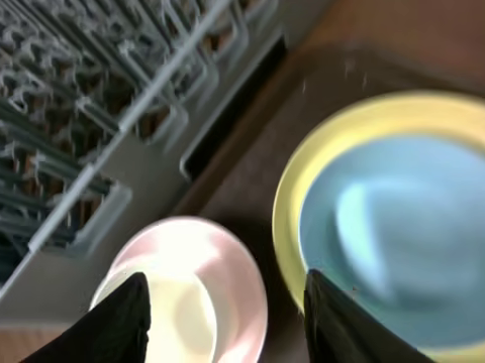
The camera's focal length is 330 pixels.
Someone wants to drag the light blue bowl @ (415, 232) to the pinkish-white bowl @ (241, 279). Do they drag it right or left in the picture? Left.
Will moving the gripper forward by 77 millimeters undershoot the light blue bowl @ (415, 232) at the fingertips? Yes.
